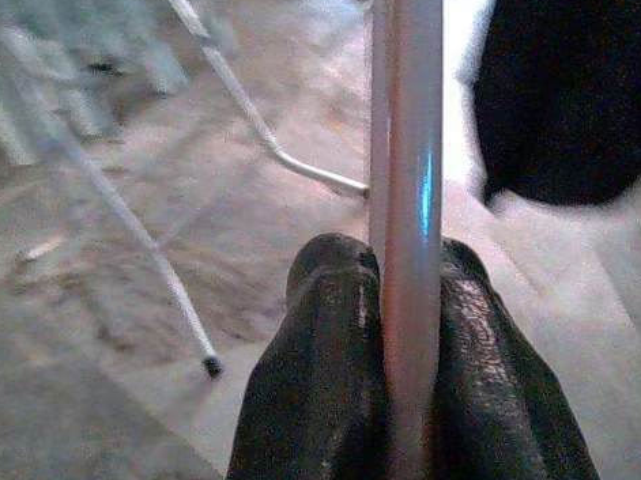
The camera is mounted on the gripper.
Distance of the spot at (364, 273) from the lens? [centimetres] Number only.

7.6

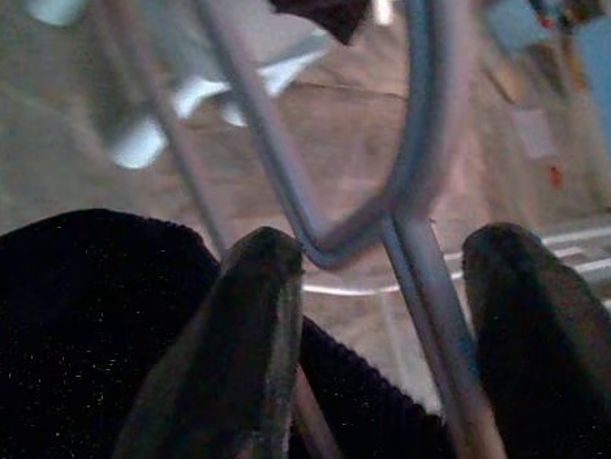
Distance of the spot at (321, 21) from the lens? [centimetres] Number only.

52.0

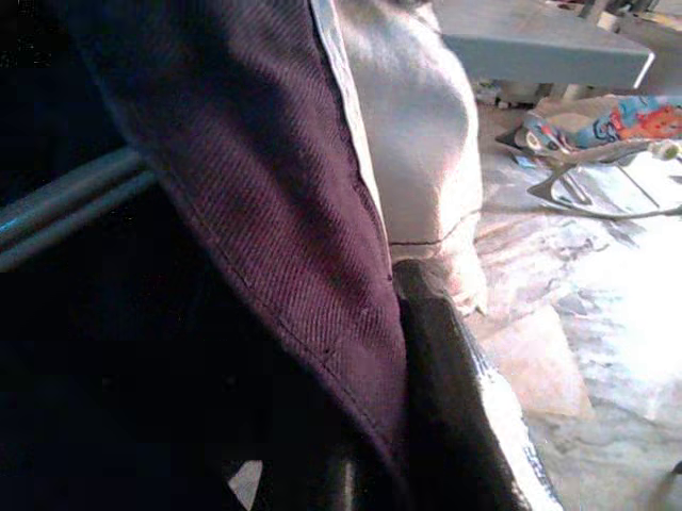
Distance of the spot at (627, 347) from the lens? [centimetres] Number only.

109.0

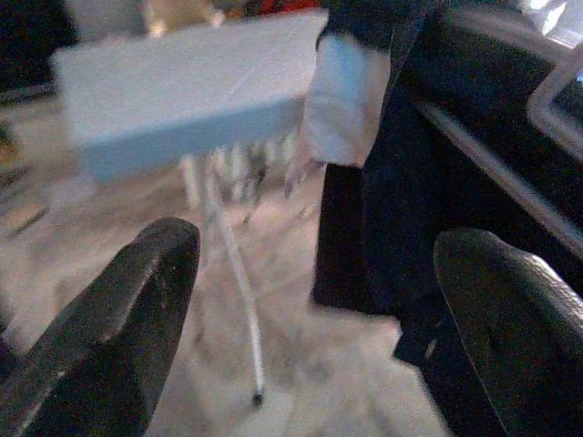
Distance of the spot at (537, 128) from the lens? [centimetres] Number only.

20.4

